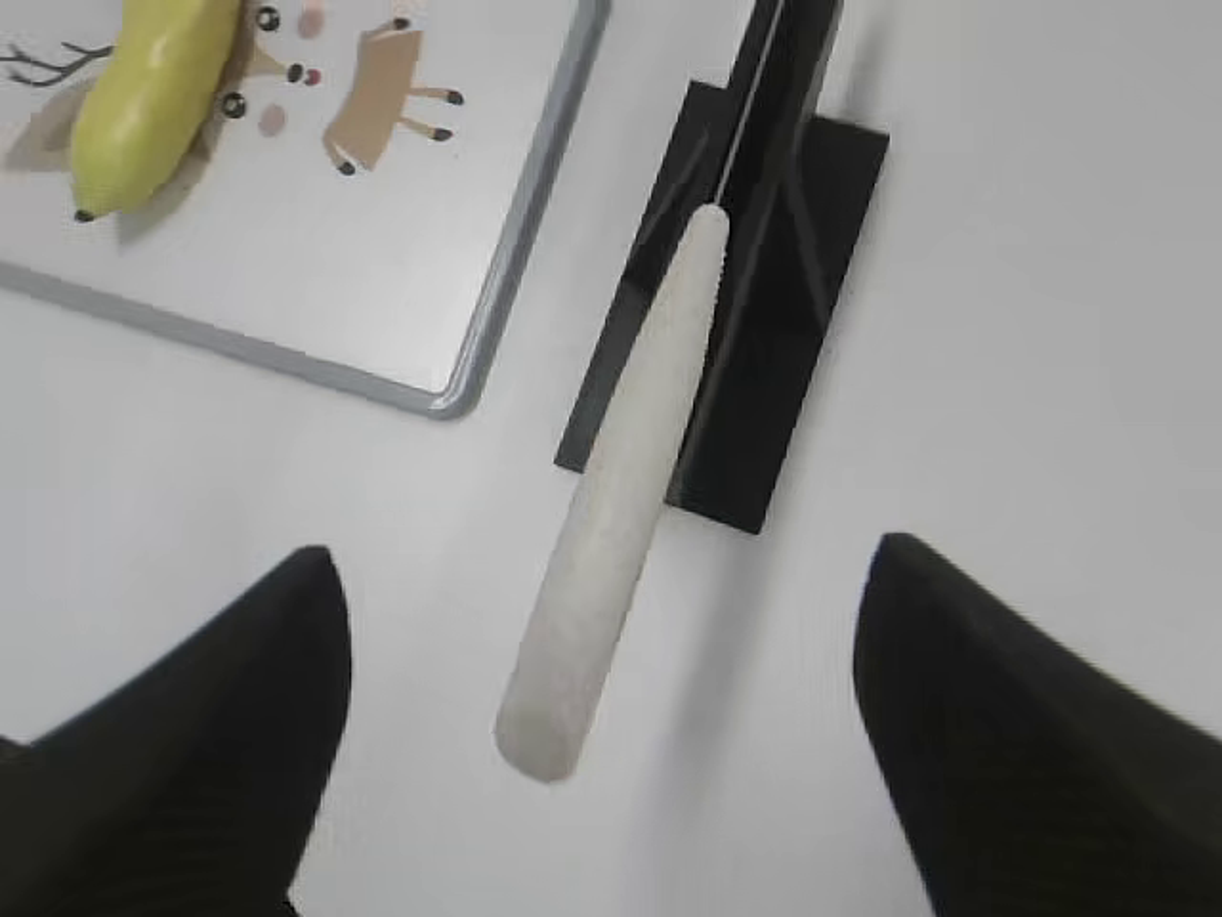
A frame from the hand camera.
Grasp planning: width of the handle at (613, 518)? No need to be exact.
2 cm

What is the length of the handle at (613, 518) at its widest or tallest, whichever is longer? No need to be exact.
13 cm

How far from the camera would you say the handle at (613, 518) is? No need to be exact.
20 cm

